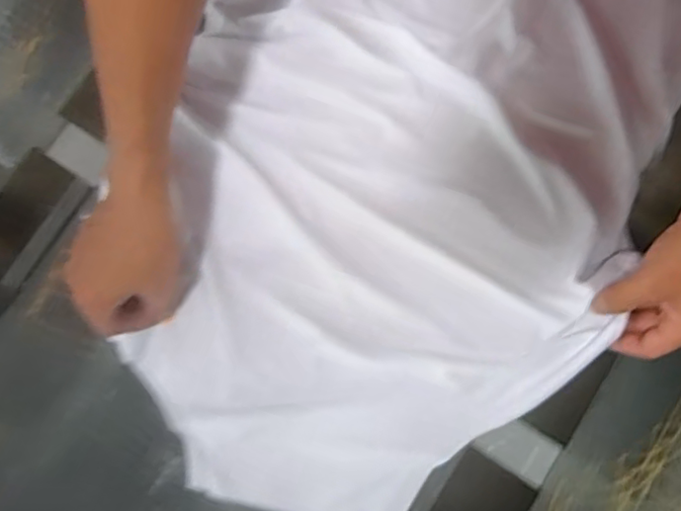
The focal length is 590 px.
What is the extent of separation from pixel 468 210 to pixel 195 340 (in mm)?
260

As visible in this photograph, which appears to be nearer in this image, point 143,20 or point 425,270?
point 143,20

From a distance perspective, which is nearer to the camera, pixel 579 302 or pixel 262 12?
pixel 579 302

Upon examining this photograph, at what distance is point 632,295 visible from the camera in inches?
16.65

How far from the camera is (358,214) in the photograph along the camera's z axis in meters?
0.53

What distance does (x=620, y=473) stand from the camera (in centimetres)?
47.8

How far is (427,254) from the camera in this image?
0.51 metres

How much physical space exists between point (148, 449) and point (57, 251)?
7.56 inches

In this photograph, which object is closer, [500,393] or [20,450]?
[500,393]

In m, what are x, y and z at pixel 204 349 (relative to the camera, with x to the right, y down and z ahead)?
(-0.113, 0.078, 0.525)

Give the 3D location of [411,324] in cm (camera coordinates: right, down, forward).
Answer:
(6.2, 5.7, 50.3)

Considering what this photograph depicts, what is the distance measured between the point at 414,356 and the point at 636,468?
20.1cm

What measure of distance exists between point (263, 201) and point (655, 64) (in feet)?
1.22

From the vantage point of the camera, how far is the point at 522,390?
0.48 meters

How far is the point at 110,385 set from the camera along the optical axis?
0.54 m

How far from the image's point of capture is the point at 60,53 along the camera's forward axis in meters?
0.58

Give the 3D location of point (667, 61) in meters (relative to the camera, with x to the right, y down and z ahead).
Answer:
(0.292, -0.173, 0.488)

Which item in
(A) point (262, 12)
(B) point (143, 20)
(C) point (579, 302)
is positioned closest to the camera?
(B) point (143, 20)

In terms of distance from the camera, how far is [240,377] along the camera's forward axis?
52.0 centimetres

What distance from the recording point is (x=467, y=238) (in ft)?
1.65

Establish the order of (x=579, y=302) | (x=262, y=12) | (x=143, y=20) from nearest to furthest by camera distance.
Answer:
1. (x=143, y=20)
2. (x=579, y=302)
3. (x=262, y=12)

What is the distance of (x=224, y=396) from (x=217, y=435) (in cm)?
3.1

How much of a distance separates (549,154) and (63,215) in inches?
42.34
